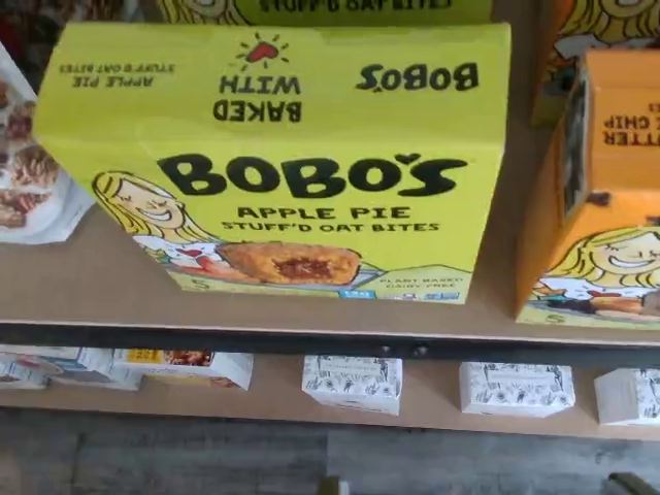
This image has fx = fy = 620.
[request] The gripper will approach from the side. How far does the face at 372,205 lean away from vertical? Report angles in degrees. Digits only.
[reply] 6
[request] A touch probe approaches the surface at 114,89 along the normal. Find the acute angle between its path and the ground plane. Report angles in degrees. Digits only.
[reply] 89
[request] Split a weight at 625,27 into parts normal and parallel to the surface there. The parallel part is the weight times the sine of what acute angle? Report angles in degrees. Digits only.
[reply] 85
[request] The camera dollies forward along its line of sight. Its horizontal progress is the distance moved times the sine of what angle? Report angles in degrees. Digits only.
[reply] 20
